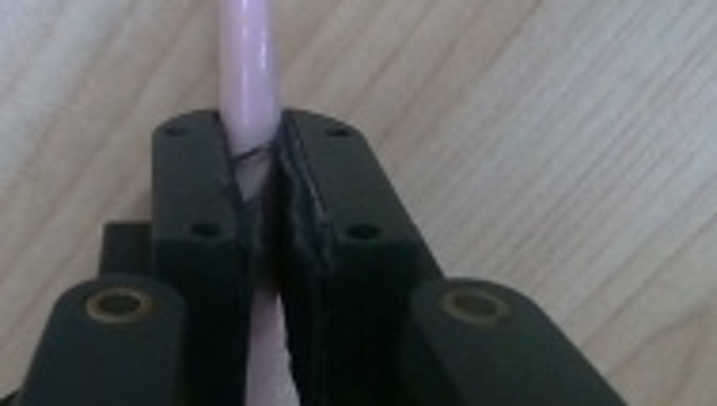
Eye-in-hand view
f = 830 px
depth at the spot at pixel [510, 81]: 13.1 centimeters.
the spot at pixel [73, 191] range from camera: 11.3 centimeters.
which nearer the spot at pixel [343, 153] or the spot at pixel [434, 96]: The spot at pixel [343, 153].
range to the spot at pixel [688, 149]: 14.2 centimeters.
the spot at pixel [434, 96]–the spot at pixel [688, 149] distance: 4.3 centimeters.
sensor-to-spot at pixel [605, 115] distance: 13.6 centimeters.
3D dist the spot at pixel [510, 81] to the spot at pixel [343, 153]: 4.3 centimeters.
